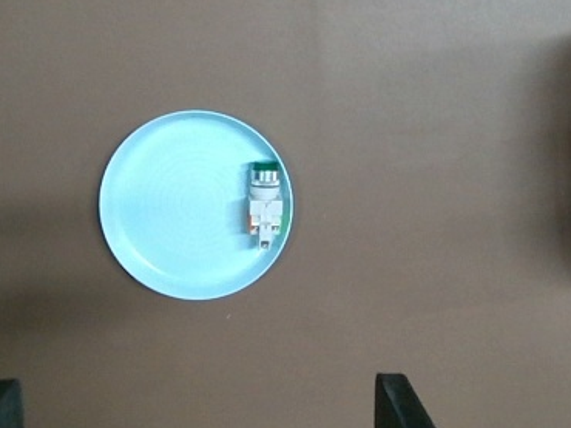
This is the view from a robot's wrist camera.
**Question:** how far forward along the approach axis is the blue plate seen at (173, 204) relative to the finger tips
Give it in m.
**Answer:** 0.421 m

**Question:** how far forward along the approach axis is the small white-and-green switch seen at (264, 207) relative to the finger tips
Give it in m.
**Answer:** 0.389 m

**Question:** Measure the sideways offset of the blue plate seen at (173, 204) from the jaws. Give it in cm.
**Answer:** left 5.5 cm

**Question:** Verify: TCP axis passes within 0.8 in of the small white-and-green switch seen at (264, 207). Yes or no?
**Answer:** no

